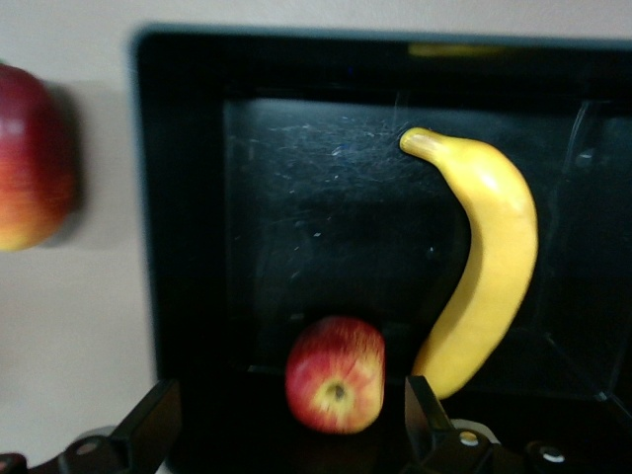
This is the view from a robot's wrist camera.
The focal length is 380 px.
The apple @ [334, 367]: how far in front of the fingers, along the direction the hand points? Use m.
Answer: 0.069 meters from the fingertips.
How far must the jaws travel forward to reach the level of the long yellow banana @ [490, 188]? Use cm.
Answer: Approximately 7.0 centimeters.
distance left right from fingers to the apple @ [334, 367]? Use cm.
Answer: Roughly 2.0 centimeters right for the apple @ [334, 367].
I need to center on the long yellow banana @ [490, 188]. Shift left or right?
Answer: I'm going with right.
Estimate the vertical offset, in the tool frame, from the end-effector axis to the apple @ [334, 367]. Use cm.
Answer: You'd move 2.2 centimeters down.
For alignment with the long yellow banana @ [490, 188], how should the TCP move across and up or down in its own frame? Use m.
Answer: Shift 0.112 meters right and 0.088 meters up.
